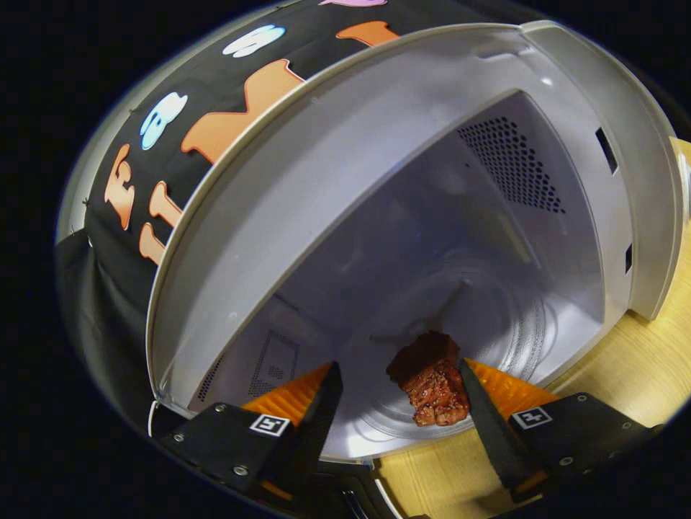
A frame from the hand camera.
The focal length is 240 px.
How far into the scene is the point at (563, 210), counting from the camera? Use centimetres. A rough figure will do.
About 8 centimetres.

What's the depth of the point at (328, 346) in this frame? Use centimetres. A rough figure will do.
About 31 centimetres.

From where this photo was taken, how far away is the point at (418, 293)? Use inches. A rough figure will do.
About 11 inches.

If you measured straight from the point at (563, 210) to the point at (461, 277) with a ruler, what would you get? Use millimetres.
About 166 millimetres.

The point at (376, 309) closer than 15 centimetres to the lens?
No.

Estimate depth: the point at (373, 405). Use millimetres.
About 201 millimetres.

